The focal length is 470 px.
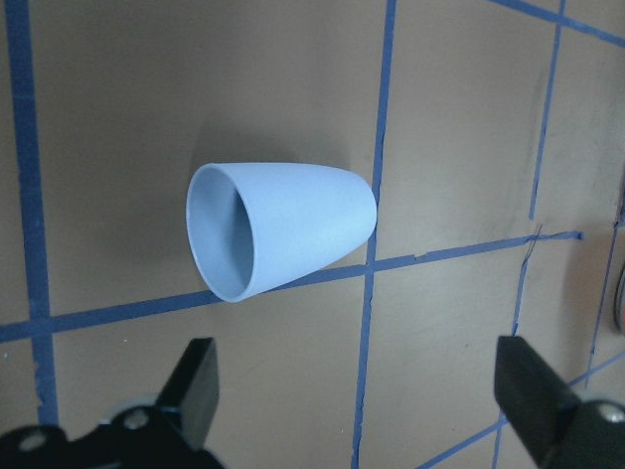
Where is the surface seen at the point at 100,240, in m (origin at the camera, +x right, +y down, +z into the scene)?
(-0.120, 0.004, 0.265)

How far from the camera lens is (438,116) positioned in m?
0.403

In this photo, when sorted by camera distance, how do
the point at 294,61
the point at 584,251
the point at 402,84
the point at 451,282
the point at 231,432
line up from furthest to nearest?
1. the point at 584,251
2. the point at 451,282
3. the point at 402,84
4. the point at 231,432
5. the point at 294,61

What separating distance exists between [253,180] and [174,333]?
124 mm

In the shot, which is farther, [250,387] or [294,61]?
[250,387]

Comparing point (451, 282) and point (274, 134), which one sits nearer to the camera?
point (274, 134)

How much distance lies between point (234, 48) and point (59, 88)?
10.2 cm

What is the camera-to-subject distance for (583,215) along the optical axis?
0.600 meters

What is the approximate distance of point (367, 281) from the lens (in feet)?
1.297

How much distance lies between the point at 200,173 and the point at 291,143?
0.268 feet

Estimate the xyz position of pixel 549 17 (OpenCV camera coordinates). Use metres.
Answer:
(0.242, -0.221, 0.466)

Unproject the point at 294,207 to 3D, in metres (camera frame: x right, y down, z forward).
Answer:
(-0.010, -0.015, 0.254)

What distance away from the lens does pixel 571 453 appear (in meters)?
0.080

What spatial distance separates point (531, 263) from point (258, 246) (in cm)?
42.4

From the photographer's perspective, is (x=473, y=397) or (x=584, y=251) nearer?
(x=473, y=397)

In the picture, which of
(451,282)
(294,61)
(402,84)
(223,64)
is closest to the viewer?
(223,64)

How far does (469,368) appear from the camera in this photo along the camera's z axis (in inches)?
20.41

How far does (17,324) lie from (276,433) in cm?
20.9

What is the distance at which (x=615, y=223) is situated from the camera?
66.2 cm

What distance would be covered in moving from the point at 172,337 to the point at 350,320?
15.2 cm

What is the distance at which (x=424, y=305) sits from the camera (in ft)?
1.467

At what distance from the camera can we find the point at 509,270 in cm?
52.3

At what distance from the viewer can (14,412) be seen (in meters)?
0.258
